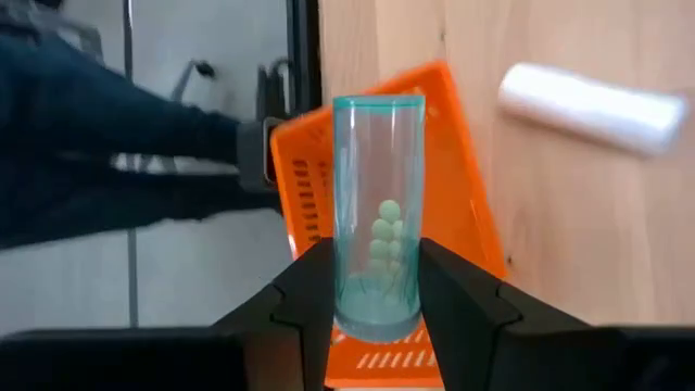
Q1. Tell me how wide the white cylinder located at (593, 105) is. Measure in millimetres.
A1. I'd put it at 28 mm.

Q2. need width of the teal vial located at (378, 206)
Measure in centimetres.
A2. 2.3 cm, roughly.

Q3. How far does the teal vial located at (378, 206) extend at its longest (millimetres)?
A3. It's 65 mm long.

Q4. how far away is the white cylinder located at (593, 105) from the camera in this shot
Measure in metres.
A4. I'd estimate 0.167 m.

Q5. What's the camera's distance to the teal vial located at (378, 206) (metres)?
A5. The depth is 0.093 m.

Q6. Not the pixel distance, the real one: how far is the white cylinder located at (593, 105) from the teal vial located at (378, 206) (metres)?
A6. They're about 0.140 m apart.

